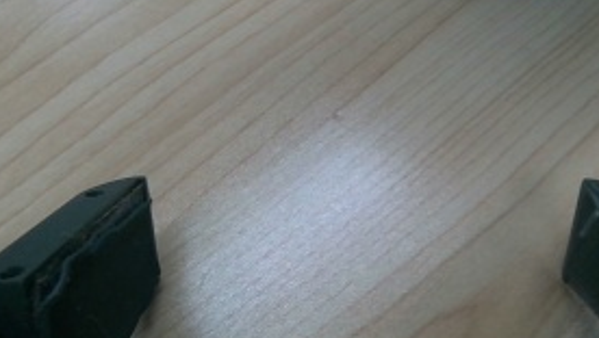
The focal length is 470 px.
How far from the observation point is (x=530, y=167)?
110 mm

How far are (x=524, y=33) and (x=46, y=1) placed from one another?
132mm

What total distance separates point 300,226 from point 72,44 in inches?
3.11

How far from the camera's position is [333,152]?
4.47 inches

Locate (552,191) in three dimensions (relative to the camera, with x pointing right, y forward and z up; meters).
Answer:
(0.060, 0.107, -0.005)

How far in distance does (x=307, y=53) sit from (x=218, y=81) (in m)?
0.024

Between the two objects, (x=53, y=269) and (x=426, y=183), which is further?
(x=426, y=183)

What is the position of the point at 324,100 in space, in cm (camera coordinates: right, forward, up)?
(0.7, 12.0, 1.7)

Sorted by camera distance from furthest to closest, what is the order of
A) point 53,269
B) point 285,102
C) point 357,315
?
point 285,102 → point 357,315 → point 53,269

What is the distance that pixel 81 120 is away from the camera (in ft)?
0.392

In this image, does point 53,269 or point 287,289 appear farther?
point 287,289

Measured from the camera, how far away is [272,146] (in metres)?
0.115

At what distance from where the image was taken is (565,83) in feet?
0.398

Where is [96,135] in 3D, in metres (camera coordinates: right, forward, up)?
(-0.048, 0.118, 0.008)

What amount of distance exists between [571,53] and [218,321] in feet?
0.376

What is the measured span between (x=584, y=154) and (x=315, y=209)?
0.068 metres

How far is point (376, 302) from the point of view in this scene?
0.317 feet

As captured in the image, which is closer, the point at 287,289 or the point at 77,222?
the point at 77,222

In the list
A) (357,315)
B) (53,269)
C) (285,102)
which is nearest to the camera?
(53,269)

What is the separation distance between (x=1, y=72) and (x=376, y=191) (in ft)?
0.327

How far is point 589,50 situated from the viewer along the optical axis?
126 millimetres

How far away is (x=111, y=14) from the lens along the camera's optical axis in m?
0.135

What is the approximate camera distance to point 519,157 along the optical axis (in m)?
0.112
